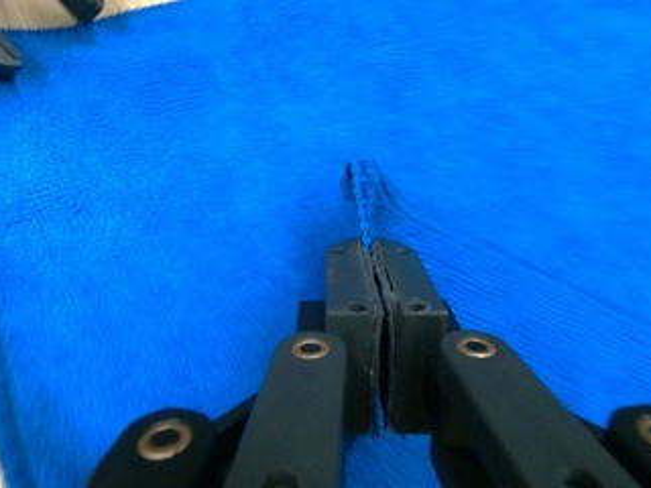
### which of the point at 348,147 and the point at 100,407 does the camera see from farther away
The point at 348,147, by depth.

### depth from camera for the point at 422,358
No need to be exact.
Around 8 centimeters.

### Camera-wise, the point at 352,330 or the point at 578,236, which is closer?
It looks like the point at 352,330 is nearer.

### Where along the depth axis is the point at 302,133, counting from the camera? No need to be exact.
The camera is 14 centimeters from the point at 302,133.

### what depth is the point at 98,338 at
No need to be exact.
I'd estimate 9 centimeters.

